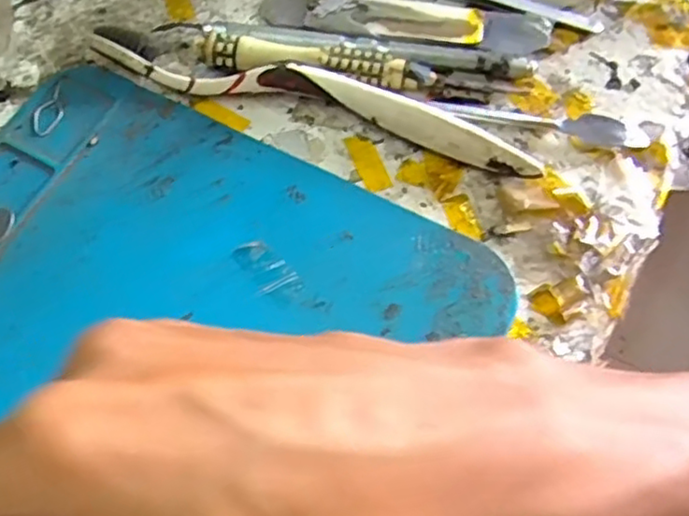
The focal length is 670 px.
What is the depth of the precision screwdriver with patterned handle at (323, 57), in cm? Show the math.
Opposite edges: (196, 44), (437, 74)
True size ≈ 9.5 cm
Size in pixels = √((437 − 196)² + (74 − 44)²) = 243 px
Depth = focal length × true size ÷ size in pixels = 670 × 9.5 ÷ 243 = 26.2 cm
